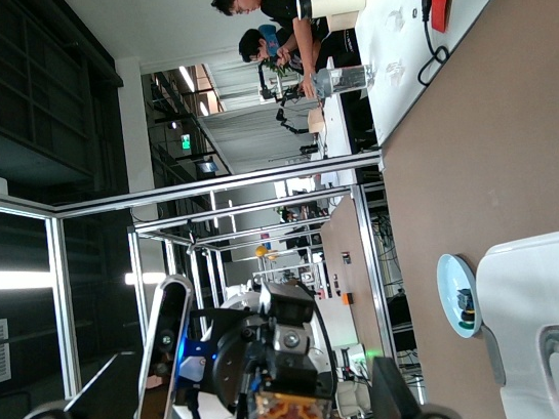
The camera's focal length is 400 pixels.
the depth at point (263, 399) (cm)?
19 cm

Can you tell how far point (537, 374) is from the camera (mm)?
353 mm

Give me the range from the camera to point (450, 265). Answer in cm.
87 cm

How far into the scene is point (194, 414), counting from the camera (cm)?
31 cm

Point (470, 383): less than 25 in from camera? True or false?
false

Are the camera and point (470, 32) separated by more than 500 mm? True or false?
true

